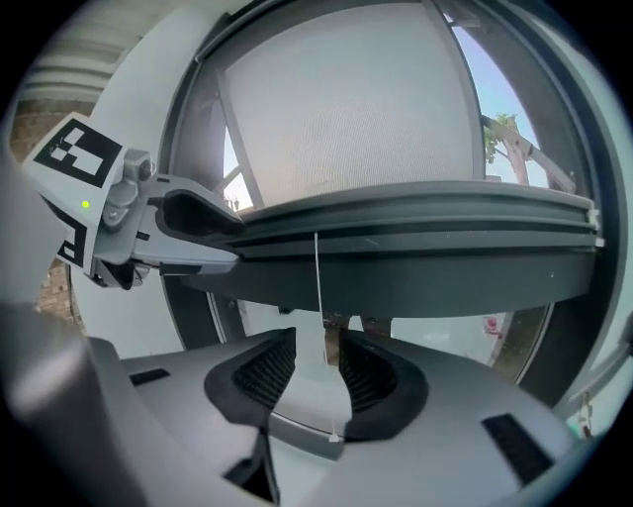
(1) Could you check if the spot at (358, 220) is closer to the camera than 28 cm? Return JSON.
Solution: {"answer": true}
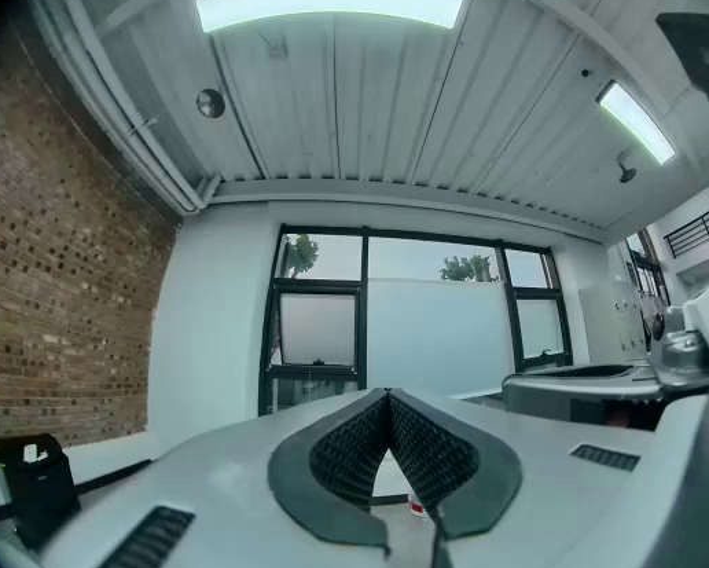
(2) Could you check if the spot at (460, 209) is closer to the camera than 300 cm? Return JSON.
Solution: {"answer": true}
